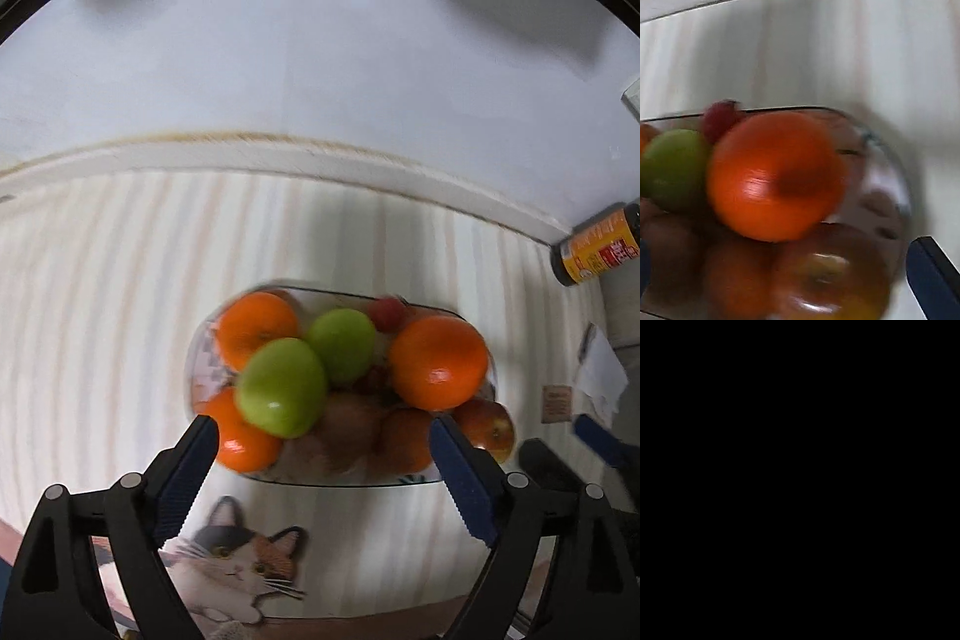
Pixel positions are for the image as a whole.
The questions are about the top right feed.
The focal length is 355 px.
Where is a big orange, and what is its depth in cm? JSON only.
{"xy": [774, 175], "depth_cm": 17.7}
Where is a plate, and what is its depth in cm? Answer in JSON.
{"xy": [886, 156], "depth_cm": 21.0}
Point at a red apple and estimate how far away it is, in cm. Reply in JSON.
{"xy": [831, 290], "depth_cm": 14.9}
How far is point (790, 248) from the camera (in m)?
0.175
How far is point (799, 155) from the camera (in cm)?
17.9
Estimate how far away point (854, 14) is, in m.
0.280
